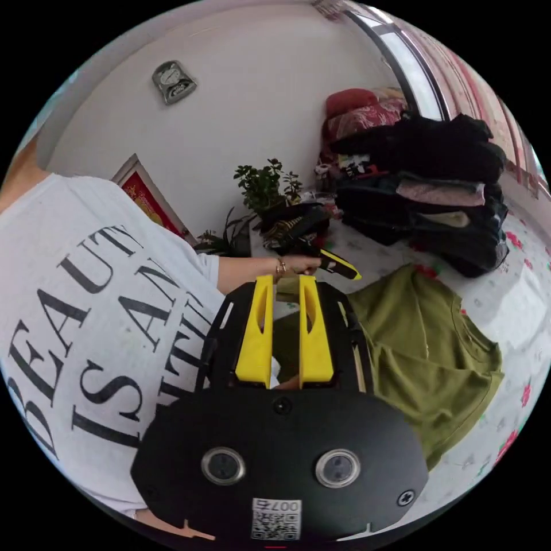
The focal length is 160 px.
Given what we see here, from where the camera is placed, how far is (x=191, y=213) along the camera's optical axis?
1.579 m

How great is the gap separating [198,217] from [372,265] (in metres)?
1.762

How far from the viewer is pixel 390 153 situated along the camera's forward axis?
14.62 inches

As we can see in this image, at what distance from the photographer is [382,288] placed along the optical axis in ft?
1.475

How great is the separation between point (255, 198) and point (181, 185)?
1027 millimetres

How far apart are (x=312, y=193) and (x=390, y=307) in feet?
4.053

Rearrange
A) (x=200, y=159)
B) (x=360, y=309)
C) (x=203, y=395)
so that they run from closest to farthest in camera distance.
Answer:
(x=203, y=395)
(x=360, y=309)
(x=200, y=159)

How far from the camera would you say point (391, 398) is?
0.819ft

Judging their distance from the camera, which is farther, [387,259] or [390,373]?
[387,259]

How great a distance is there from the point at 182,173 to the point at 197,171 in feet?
0.540

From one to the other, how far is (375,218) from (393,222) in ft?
0.309

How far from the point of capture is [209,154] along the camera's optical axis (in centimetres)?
119.0

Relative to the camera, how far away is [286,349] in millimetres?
466

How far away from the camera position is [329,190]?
1287mm

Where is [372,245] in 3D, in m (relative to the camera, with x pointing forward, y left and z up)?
(0.650, -0.436, 0.157)

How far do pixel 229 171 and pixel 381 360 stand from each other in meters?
1.783

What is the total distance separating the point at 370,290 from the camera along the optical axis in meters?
0.474

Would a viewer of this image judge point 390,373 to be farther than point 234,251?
No

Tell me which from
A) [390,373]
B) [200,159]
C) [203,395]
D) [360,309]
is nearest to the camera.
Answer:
[203,395]

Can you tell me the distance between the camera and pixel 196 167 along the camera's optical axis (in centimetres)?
125.6

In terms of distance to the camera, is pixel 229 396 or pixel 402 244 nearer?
pixel 229 396

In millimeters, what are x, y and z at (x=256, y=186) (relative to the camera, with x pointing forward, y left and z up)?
(984, 136, 633)

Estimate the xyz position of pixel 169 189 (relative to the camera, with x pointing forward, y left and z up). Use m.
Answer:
(1.341, 1.141, 0.968)
